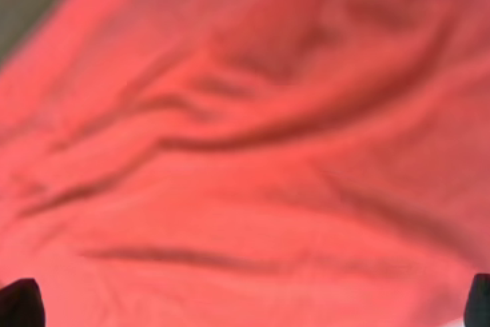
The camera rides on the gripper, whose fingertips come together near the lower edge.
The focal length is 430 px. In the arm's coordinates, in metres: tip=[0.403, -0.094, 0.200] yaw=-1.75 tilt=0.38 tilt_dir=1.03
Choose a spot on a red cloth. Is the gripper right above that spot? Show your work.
Red cloth: at (327, 112)
Spot straight below the gripper: (365, 118)
Offset right in the picture ≈ -0.025 m
Offset up in the picture ≈ 0.003 m
Picture right, in the arm's axes = (cos(yaw), sin(yaw)) = (cos(-1.75), sin(-1.75)) = (-0.178, -0.984)
Picture up, in the arm's axes = (-sin(yaw), cos(yaw)) = (0.984, -0.178)
Move = offset right · picture right + offset up · picture up = -0.025 · (-0.178, -0.984) + 0.003 · (0.984, -0.178) = (0.007, 0.024) m
Target = tip + move = (0.403, -0.094) + (0.007, 0.024) = (0.410, -0.070) m
Length of the move = √(0.007² + 0.024²) = 0.025 m
Lined up (within 0.02 m)? 0.025 ≥ 0.02, so no
